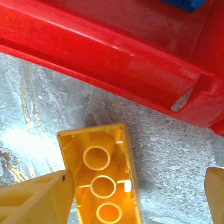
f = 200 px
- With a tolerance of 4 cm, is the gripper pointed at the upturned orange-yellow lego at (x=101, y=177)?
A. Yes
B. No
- A. Yes
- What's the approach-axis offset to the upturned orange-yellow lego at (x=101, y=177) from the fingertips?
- 0.007 m
